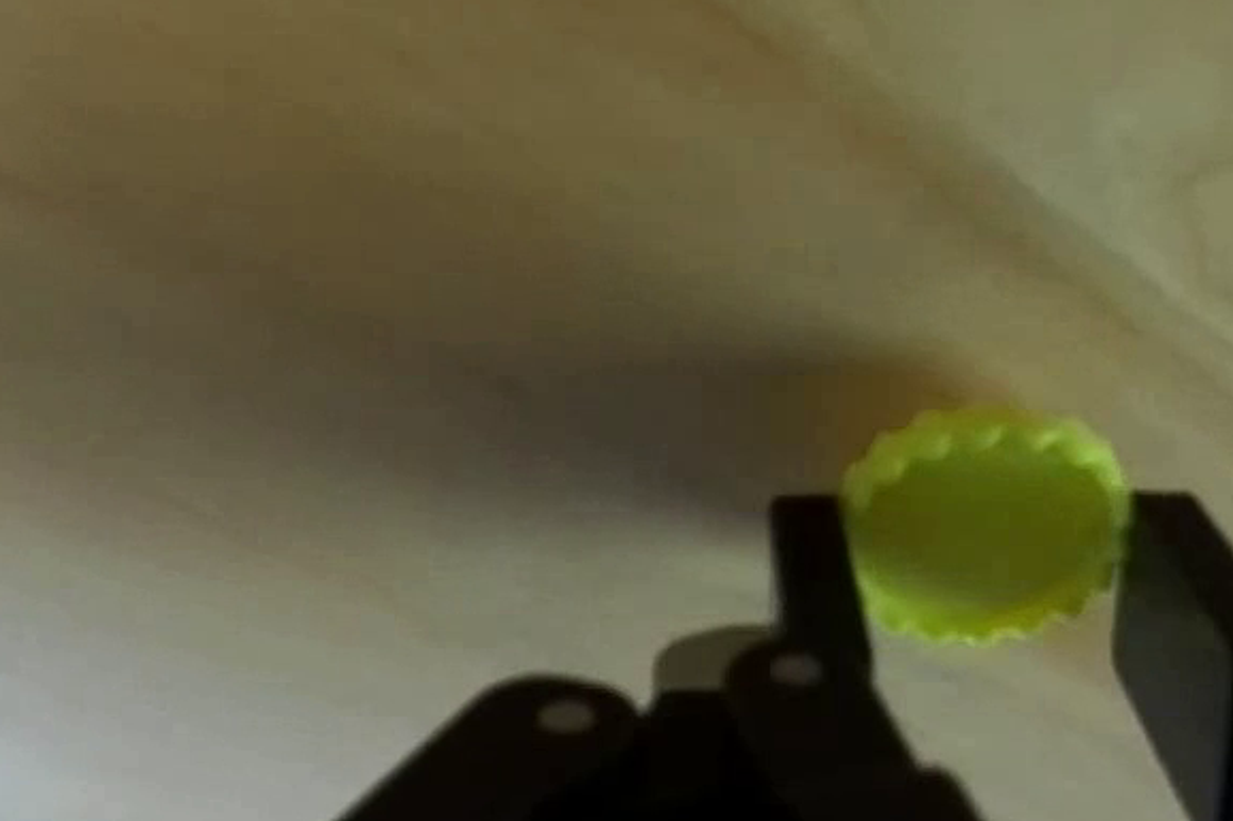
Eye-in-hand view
The span of the yellow disc at (984, 527) from edge to edge is 3.0 cm.
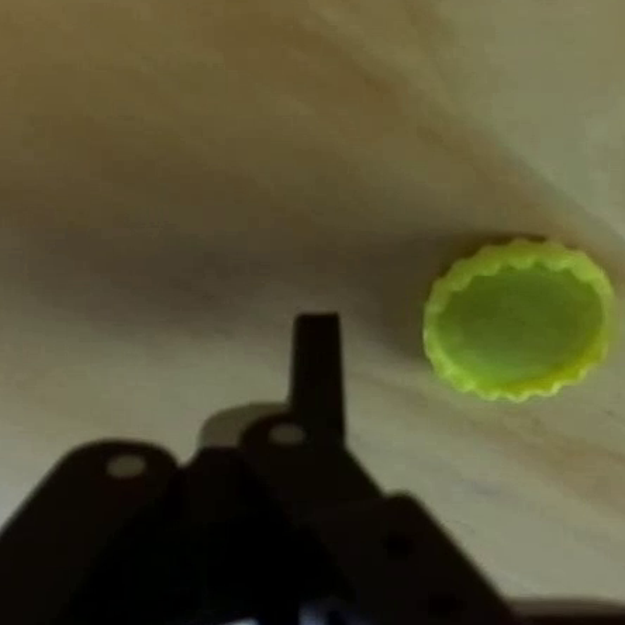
The span of the round yellow disc at (517, 321) from edge to edge is 3.2 cm.
